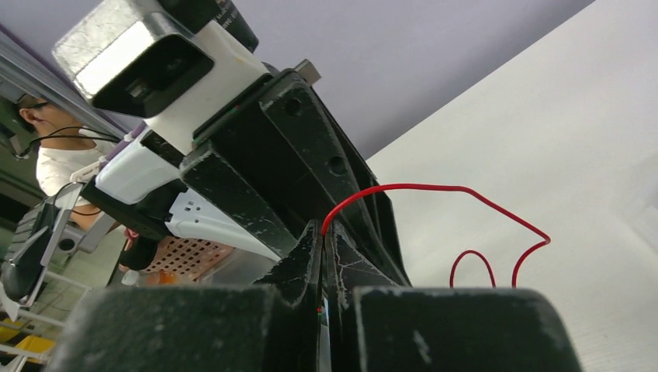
Input: So how far away from us is the spot at pixel (586,167) in this picture? Tell me briefly.
Output: 42.2 cm from the camera.
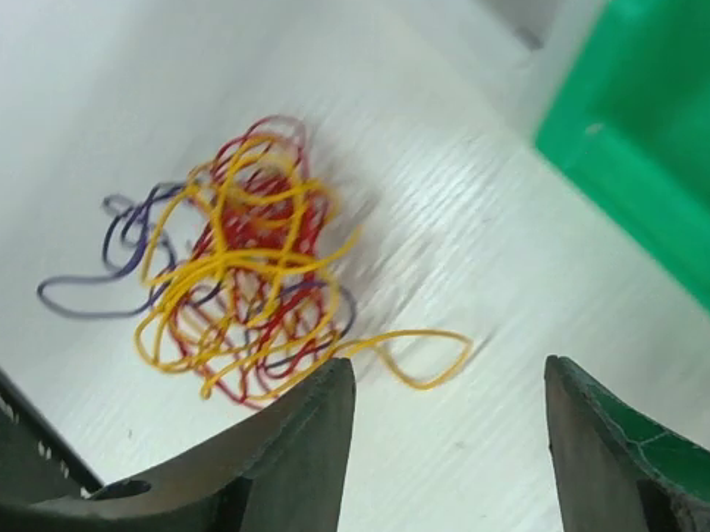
Input: So how far away from us is the spot at pixel (652,440) in this picture? Tell me briefly.
Output: 8.6 cm from the camera.
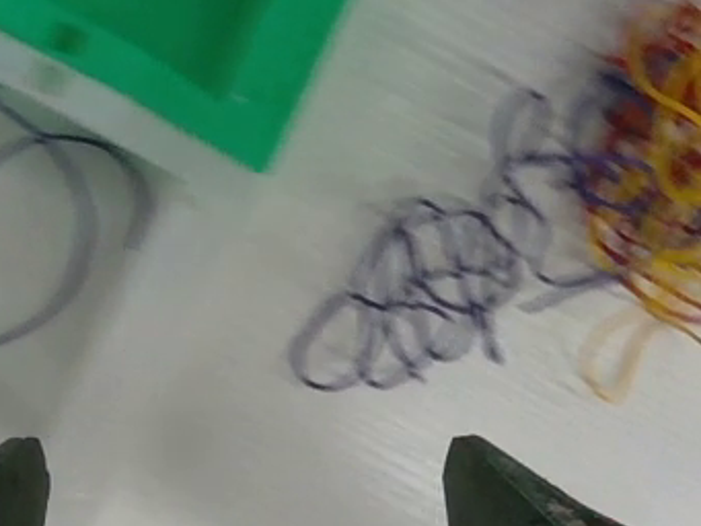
Input: So how far away from us is the spot at pixel (15,393) in this picture? Tell me briefly.
Output: 27.5 cm from the camera.
